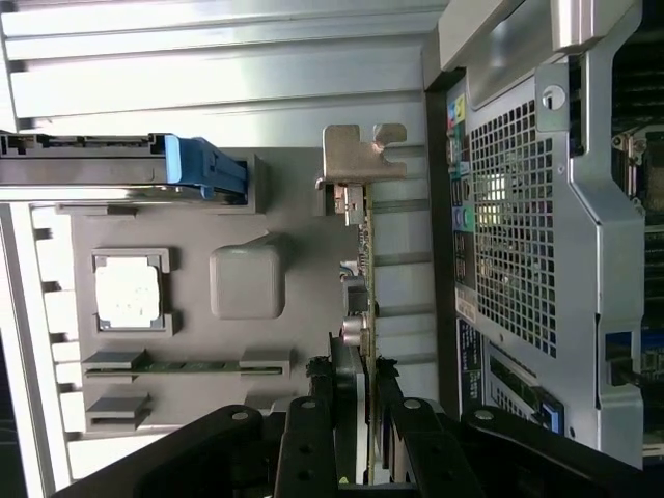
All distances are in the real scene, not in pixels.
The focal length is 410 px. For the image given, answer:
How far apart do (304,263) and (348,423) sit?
7.01 inches

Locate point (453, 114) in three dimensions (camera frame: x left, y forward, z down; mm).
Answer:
(-82, 270, -93)

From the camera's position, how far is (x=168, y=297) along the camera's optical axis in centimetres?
30.1

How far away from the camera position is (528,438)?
3.61 inches

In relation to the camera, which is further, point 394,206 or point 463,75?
point 394,206

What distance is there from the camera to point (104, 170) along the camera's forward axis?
14.7cm

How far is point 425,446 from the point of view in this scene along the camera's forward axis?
85mm

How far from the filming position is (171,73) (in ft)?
0.957

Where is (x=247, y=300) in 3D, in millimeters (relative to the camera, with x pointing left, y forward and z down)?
(33, 163, 18)

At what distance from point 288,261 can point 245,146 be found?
3.54 inches

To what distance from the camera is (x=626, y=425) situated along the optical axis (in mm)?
147

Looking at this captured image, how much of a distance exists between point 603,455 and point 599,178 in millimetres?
108

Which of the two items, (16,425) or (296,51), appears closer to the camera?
(296,51)

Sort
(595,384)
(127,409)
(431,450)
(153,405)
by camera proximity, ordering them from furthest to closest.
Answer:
(153,405)
(127,409)
(595,384)
(431,450)

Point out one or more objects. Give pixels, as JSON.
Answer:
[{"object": "gpu", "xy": [364, 258]}]

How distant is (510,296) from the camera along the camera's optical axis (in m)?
0.209

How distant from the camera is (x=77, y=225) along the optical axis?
294mm

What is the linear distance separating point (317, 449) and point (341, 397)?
5.0 cm
